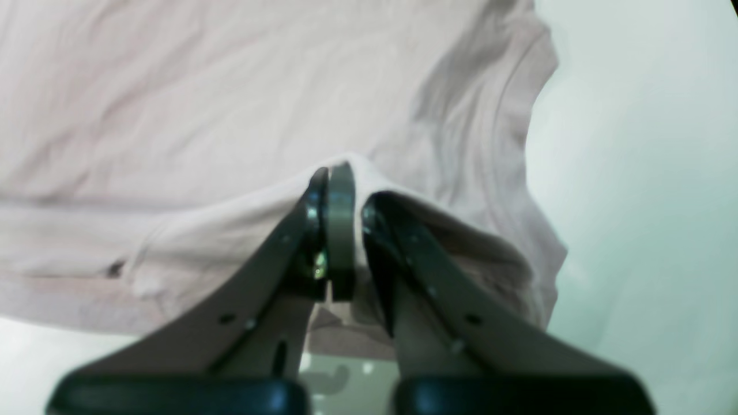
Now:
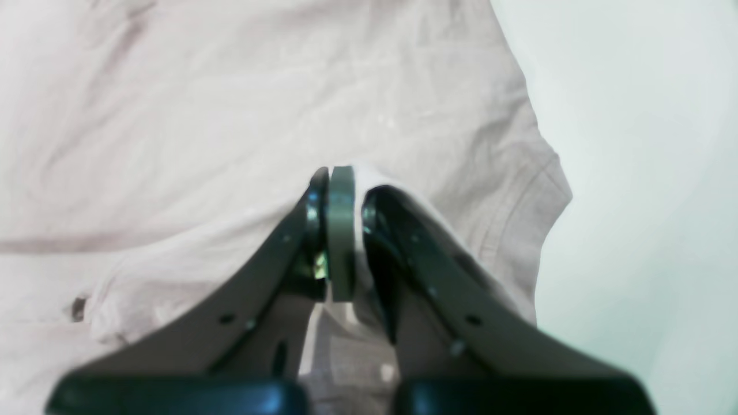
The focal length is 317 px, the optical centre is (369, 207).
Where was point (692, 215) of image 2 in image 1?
[651, 89]
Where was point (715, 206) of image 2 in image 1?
[669, 83]
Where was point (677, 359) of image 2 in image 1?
[631, 198]
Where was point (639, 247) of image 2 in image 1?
[607, 112]
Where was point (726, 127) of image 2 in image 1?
[682, 24]
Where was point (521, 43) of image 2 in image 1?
out of view
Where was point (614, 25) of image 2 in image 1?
out of view
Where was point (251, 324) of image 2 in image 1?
on the gripper
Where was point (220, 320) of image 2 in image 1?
on the gripper
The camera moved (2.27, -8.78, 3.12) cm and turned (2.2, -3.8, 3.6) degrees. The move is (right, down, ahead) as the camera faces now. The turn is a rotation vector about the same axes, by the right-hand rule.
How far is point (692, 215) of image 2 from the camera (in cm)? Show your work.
Same point in image 1: (651, 89)
Lens distortion: small
Without the rotation = (651, 89) rotated by (-2.2, 3.8, -3.6) degrees = (678, 77)
Disparity in y = 77 - 215 = -138 px
Pixels from centre = 77 - 207 = -130 px
Depth = (focal length · move down - pixels from centre · move ahead) / disparity = (317 · (-8.78) - (-130) · 3.12) / (-138) = (-2783.26 - (-405.6)) / (-138) = -2377.66 / (-138) = 17.2 cm
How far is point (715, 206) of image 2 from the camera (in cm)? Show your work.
Same point in image 1: (669, 83)
Lens distortion: small
Without the rotation = (669, 83) rotated by (-2.2, 3.8, -3.6) degrees = (697, 69)
Disparity in y = 69 - 206 = -137 px
Pixels from centre = 69 - 207 = -138 px
Depth = (focal length · move down - pixels from centre · move ahead) / disparity = (317 · (-8.78) - (-138) · 3.12) / (-137) = (-2783.26 - (-430.56)) / (-137) = -2352.7 / (-137) = 17.2 cm
